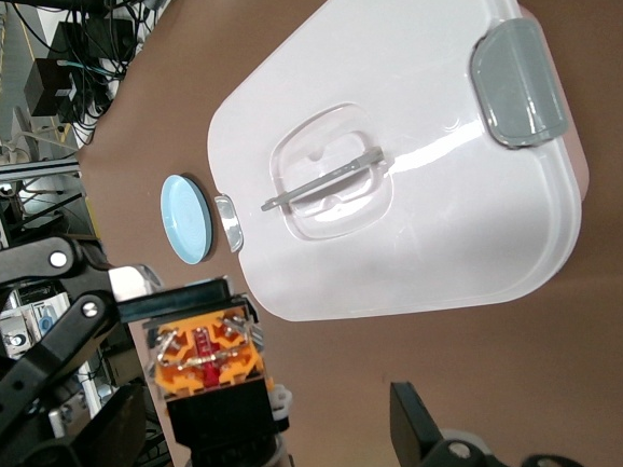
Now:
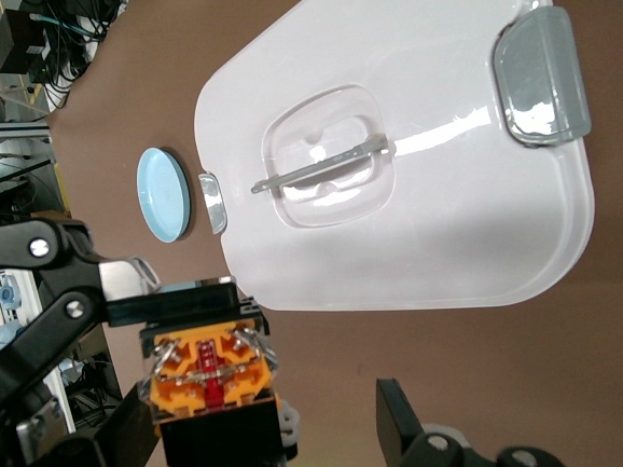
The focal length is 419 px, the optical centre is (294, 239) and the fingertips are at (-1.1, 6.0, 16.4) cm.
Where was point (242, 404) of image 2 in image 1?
[235, 383]
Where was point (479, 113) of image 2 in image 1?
[463, 121]
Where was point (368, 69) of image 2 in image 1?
[360, 88]
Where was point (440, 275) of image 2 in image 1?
[442, 276]
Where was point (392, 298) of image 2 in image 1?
[400, 301]
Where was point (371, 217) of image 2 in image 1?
[374, 226]
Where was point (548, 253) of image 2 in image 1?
[539, 249]
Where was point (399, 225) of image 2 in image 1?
[400, 232]
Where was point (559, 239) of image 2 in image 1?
[549, 235]
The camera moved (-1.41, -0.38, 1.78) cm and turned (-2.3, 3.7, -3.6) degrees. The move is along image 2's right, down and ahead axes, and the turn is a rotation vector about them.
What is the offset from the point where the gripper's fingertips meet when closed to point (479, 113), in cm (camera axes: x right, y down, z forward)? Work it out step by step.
Match in image 1: (463, 121)
Lens distortion: small
Corrected for the turn = (463, 121) rotated by (2.3, -3.7, 3.6) degrees = (441, 116)
Parallax in x = 441 - 479 = -38 px
Pixels from centre = 441 - 294 = 147 px
Depth = (focal length × move right - pixels from centre × move ahead) / parallax = (419 × (-1.41) - 147 × 1.78) / (-38) = (-590.79 - 261.66) / (-38) = -852.45 / (-38) = 22.4 cm
Right of the camera = (x - centre x) × depth / focal length = (479 - 294) × 22.4 / 419 = 9.9 cm
Down from the camera = (y - centre y) × depth / focal length = (113 - 239) × 22.4 / 419 = -6.7 cm
Offset = (right, down, depth) - fingertips = (9.9, -6.7, 22.4) - (-1.1, 6.0, 16.4) = (11.0, -12.7, 6.0) cm
Between the fingers? no
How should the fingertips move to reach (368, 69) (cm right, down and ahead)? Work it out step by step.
Match in image 1: (360, 88)
Lens distortion: small
Corrected for the turn = (360, 88) rotated by (2.3, -3.7, 3.6) degrees = (343, 74)
Parallax in x = 343 - 368 = -25 px
Pixels from centre = 343 - 294 = 49 px
Depth = (focal length × move right - pixels from centre × move ahead) / parallax = (419 × (-1.41) - 49 × 1.78) / (-25) = (-590.79 - 87.22) / (-25) = -678.01 / (-25) = 27.1 cm
Right of the camera = (x - centre x) × depth / focal length = (368 - 294) × 27.1 / 419 = 4.8 cm
Down from the camera = (y - centre y) × depth / focal length = (69 - 239) × 27.1 / 419 = -11.0 cm
Offset = (right, down, depth) - fingertips = (4.8, -11.0, 27.1) - (-1.1, 6.0, 16.4) = (5.9, -17.0, 10.7) cm
Between the fingers? no
